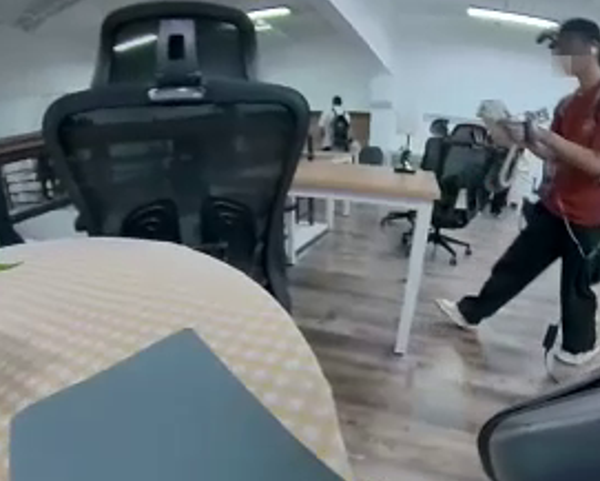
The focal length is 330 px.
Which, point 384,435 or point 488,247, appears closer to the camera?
point 384,435

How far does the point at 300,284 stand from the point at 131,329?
188.5 cm

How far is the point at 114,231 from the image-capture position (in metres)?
0.72

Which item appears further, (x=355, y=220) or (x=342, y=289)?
(x=355, y=220)

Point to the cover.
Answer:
(142,437)

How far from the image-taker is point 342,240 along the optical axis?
10.223 ft

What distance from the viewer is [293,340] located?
0.29 meters

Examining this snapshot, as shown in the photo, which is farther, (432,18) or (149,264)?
(432,18)

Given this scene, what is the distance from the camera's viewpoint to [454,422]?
1.01 m

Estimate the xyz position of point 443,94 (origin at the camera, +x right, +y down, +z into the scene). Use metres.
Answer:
(2.032, -2.241, 4.660)

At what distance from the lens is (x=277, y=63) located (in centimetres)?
508.2

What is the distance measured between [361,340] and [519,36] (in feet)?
16.73

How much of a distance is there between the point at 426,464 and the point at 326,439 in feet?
3.14

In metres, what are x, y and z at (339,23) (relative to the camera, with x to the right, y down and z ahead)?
(0.346, -2.254, 3.302)

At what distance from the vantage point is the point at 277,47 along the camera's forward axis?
5.01 metres

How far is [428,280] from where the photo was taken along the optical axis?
226.1 centimetres

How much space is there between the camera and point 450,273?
7.821 feet

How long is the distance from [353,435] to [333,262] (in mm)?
1641
